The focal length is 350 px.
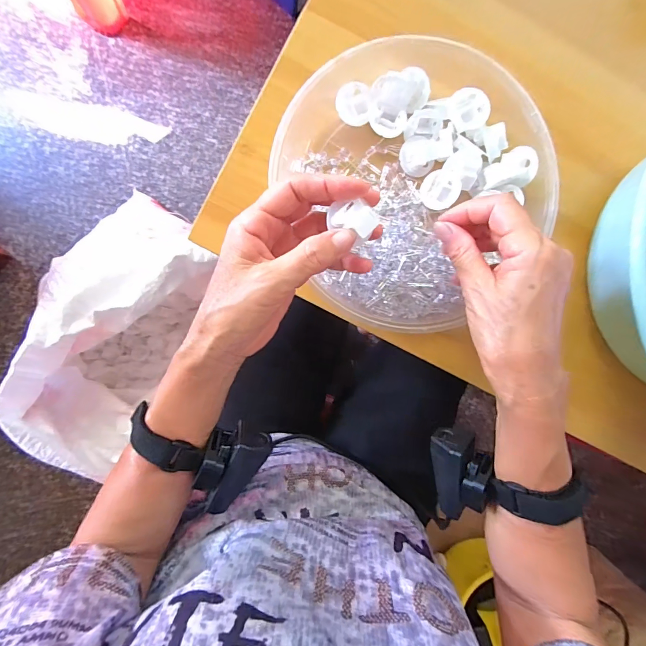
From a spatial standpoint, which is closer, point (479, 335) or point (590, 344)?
point (479, 335)

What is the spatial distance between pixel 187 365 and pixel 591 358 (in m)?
0.36

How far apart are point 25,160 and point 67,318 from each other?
573 mm

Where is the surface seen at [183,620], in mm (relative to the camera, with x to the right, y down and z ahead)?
(-68, 145, 173)

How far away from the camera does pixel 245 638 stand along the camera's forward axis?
173mm

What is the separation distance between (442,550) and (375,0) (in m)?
0.73

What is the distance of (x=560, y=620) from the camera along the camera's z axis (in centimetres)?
25.0

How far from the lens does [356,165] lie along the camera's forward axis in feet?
1.02

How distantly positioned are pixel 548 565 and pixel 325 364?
30.8 cm

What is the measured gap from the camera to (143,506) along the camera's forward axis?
10.49 inches

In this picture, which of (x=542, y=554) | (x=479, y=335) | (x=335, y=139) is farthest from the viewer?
(x=335, y=139)

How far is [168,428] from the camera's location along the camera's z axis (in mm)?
256

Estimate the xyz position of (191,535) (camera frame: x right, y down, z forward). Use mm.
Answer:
(-118, 190, 317)

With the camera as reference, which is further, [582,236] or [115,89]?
[115,89]

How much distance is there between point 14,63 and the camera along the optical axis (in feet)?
2.47

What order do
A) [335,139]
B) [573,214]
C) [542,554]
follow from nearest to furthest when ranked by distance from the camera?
[542,554], [335,139], [573,214]

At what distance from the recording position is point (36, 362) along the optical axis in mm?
455

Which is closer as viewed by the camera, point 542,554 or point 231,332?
point 231,332

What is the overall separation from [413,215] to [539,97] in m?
0.20

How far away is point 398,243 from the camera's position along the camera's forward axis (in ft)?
0.99

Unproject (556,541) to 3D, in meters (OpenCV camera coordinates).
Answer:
(0.166, 0.156, 0.253)

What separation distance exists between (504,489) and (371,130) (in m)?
0.31

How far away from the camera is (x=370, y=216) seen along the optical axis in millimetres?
220
